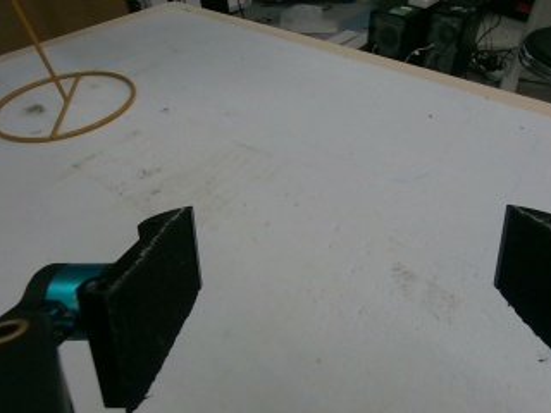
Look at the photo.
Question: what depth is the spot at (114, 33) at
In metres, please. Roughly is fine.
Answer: I'd estimate 0.64 metres.

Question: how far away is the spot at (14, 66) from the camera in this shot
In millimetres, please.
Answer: 563 millimetres.

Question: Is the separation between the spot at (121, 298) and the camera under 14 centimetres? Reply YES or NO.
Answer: YES.

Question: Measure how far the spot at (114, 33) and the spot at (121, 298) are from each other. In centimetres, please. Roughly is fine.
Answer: Approximately 69 centimetres.

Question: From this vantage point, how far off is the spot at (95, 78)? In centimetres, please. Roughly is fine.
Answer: About 52 centimetres from the camera.

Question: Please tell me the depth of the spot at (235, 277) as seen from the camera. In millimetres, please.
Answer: It's roughly 272 millimetres from the lens.

